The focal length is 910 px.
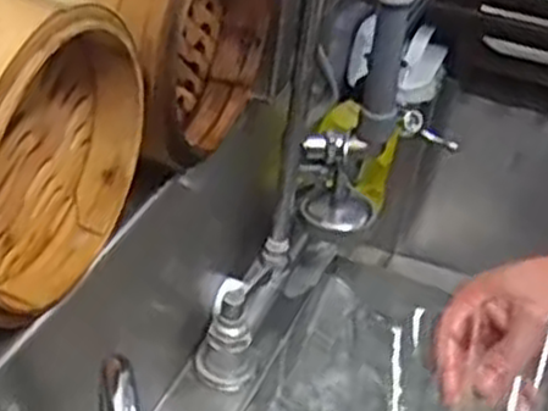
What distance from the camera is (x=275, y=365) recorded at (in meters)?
0.83

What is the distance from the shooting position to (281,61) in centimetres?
68.5

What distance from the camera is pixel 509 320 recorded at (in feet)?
1.99

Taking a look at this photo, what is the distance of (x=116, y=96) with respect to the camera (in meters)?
0.50

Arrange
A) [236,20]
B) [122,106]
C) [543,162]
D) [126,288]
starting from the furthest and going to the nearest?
[543,162] → [126,288] → [236,20] → [122,106]

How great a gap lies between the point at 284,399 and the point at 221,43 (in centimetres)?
34.6

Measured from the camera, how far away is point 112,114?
51.0cm

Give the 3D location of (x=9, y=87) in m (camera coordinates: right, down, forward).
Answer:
(-0.113, -0.051, 0.381)

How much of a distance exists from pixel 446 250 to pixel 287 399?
2.277ft

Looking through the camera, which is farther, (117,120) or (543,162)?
(543,162)

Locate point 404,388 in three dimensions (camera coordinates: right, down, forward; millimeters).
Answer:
(89, 126, 643)

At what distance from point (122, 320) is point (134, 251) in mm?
59

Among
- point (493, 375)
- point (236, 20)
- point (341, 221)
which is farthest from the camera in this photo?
point (341, 221)

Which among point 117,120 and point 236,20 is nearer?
point 117,120

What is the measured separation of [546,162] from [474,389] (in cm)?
74.3

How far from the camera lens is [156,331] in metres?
0.75

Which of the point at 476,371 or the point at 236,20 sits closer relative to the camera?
the point at 476,371

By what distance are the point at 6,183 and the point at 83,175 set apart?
0.07m

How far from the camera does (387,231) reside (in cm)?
146.8

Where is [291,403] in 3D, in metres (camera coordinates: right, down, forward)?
(0.015, 0.178, 0.827)

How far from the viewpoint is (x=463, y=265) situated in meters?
1.48

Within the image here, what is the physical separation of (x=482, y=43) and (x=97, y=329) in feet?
2.48

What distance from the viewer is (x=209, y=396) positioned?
75.9 cm
